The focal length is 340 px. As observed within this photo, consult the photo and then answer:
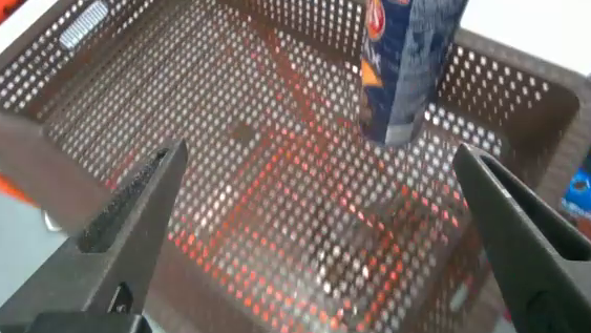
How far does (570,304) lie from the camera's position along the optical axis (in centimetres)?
7.2

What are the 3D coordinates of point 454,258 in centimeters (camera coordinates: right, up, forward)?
(14.2, -8.3, 30.6)

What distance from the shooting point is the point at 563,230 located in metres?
0.09

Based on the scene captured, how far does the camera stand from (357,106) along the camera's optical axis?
0.38 metres

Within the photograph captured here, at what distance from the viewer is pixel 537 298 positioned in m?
0.08

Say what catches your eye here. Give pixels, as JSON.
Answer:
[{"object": "can", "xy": [415, 53]}]

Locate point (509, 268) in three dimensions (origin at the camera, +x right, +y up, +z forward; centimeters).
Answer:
(5.9, -2.8, 9.4)

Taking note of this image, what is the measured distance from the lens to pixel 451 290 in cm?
27.7

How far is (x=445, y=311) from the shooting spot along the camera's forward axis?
265 mm

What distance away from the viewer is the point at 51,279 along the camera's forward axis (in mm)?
70

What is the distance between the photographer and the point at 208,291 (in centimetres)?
31.3
